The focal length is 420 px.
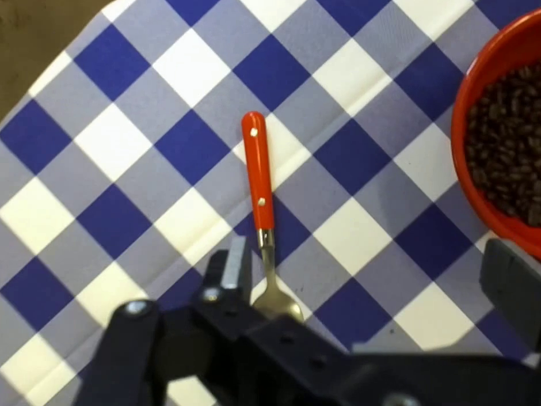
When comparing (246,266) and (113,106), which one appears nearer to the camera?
(246,266)

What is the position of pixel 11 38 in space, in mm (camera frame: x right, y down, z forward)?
(-647, -412, 1080)

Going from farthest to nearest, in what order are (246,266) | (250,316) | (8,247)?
(8,247) > (246,266) > (250,316)

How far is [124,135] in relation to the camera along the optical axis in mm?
319

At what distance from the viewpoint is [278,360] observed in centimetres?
8.4

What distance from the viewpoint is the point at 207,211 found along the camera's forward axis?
0.317 m

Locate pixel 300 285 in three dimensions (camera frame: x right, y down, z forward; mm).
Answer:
(23, 62, 313)

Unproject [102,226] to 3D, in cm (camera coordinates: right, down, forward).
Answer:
(-12.6, 1.7, 32.2)

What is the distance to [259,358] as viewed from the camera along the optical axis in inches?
3.51

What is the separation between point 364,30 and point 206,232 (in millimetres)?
189

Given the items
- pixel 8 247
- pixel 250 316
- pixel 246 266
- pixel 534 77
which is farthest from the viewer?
pixel 8 247

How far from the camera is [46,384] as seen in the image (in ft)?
1.072

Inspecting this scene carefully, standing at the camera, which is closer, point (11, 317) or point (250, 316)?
point (250, 316)

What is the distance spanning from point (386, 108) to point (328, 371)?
0.258m

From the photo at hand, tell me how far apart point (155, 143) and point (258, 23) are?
11.7cm

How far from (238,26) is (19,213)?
0.216m

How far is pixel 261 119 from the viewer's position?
0.996 ft

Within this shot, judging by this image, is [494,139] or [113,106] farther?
[113,106]

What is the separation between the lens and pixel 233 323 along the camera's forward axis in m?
0.103

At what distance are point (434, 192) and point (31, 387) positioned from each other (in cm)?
33.7

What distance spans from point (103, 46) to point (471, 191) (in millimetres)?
277

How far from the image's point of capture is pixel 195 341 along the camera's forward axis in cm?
11.0

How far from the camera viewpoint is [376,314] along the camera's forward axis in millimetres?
310
